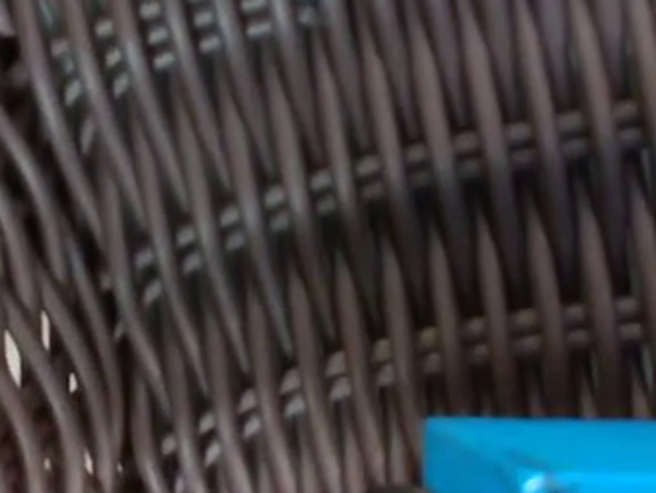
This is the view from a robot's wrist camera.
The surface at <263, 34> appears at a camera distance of 13.0 cm.
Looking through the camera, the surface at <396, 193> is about 13.3 cm away.
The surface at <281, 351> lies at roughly 13.8 cm from the camera.
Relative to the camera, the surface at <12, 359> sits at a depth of 13.2 cm.
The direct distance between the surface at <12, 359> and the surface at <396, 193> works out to 4.7 cm.
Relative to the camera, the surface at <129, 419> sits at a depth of 14.2 cm.
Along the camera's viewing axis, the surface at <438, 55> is 13.0 cm out.
